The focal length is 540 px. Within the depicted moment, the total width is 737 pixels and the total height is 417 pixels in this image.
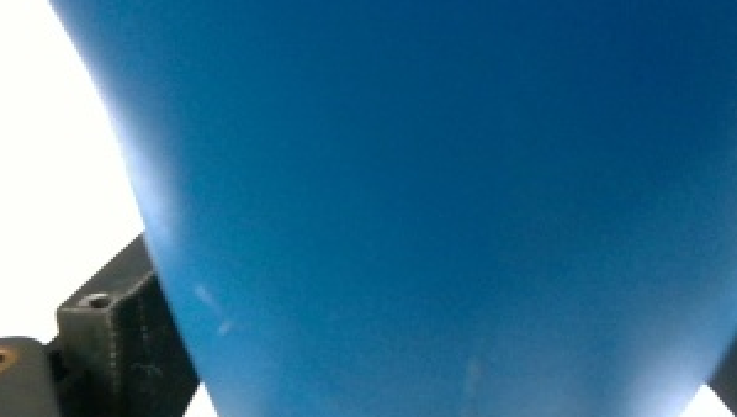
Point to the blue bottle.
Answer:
(459, 149)

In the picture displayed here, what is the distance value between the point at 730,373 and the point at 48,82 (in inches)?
12.07

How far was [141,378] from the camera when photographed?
2.85 inches

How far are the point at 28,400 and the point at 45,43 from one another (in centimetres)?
30.7

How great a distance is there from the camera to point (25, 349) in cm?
6.6

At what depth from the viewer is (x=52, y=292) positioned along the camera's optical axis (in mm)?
185

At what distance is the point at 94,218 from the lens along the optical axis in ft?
0.682

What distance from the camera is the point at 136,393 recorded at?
0.236 feet

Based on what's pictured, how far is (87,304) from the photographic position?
0.227 feet

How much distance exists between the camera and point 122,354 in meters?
0.069

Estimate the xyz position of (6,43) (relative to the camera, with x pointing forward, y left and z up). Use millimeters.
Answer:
(306, 204, 93)

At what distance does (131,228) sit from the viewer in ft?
0.668

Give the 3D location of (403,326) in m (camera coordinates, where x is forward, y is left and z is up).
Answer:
(0.053, -0.003, -0.012)

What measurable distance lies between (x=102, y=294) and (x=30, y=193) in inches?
7.08
